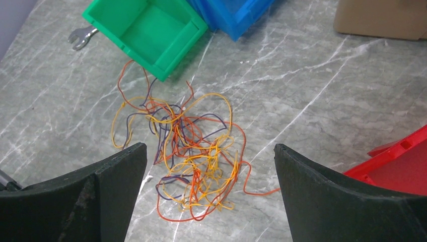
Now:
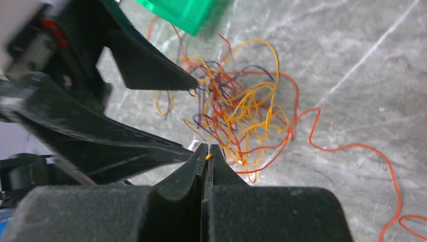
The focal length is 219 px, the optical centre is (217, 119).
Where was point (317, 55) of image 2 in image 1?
[261, 113]
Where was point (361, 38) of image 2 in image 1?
[292, 105]
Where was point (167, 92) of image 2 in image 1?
[127, 127]
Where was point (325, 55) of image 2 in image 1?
[267, 114]
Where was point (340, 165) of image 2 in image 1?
[275, 204]
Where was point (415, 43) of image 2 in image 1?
[325, 114]
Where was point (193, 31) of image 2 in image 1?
[163, 77]
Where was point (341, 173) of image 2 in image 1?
[276, 210]
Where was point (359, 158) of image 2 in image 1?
hidden
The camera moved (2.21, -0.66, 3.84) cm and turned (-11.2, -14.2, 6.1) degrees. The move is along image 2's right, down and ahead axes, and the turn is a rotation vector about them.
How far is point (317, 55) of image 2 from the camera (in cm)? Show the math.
Match in image 1: (261, 113)
Lens distortion: small
Corrected for the turn = (261, 113) rotated by (11.2, 14.2, -6.1) degrees = (321, 58)
Shift in x = 321 − 317 = 4 px, too small to triangulate
Estimated depth ≈ 25.6 cm
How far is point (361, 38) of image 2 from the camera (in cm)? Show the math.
Match in image 1: (292, 105)
Lens distortion: small
Corrected for the turn = (292, 105) rotated by (11.2, 14.2, -6.1) degrees = (360, 43)
Shift in y = 43 − 38 = 5 px, too small to triangulate
Estimated depth ≈ 23.4 cm
